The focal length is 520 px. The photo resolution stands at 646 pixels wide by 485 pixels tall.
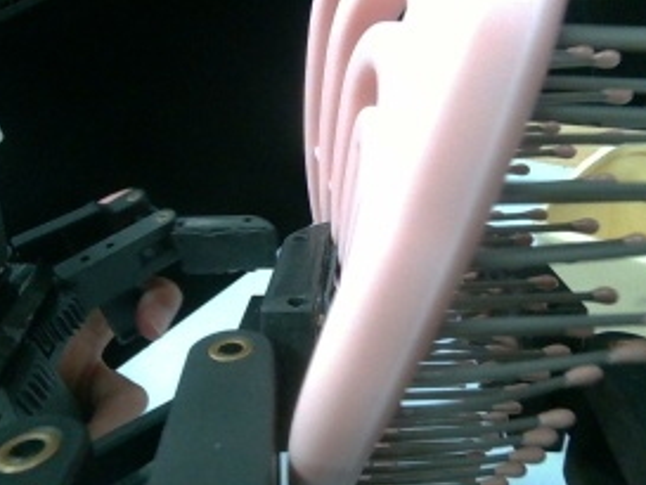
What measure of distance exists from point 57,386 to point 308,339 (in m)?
0.133

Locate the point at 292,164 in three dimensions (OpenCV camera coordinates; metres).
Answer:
(-0.070, -0.182, 1.207)

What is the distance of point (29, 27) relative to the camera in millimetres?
902

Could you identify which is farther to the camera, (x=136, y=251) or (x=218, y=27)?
(x=218, y=27)

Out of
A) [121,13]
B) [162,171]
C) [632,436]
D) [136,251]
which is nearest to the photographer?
[632,436]

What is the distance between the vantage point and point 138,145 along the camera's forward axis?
3.436 feet

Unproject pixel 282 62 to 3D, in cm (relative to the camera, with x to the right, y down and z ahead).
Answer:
(-8.6, -39.0, 111.7)

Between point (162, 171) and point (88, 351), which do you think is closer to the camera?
point (88, 351)

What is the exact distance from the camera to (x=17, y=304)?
173 mm

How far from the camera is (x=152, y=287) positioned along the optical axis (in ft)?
0.669

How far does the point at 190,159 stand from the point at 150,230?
0.942m

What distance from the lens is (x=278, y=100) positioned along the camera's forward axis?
3.741 ft

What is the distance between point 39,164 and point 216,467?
107.6 cm

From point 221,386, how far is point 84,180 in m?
1.071

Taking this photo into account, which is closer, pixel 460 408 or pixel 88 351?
pixel 460 408

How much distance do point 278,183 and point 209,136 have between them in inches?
7.62

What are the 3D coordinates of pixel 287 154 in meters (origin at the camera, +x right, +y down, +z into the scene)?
(-0.080, -0.202, 1.193)

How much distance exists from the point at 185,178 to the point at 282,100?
27.3cm

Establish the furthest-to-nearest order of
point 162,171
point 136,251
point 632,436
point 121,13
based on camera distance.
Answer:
1. point 162,171
2. point 121,13
3. point 136,251
4. point 632,436

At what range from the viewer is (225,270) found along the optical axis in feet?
0.699

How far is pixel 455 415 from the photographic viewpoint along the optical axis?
72 mm

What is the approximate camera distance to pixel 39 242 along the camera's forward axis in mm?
196

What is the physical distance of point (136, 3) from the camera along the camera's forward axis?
960mm
